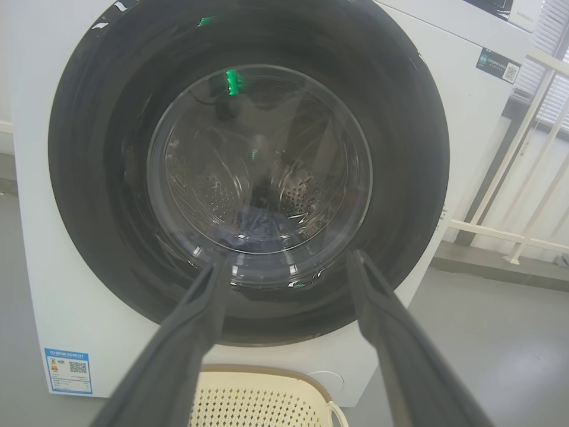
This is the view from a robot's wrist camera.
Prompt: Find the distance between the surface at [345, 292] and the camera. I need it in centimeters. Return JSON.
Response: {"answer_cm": 42}

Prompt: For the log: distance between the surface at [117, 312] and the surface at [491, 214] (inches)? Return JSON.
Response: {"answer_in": 63}

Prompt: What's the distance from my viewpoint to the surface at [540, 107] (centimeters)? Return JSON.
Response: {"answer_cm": 112}

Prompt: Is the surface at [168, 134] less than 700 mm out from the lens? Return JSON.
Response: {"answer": true}

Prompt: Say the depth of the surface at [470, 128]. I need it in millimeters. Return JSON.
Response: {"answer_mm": 373}

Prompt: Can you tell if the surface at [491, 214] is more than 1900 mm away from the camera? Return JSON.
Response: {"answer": false}

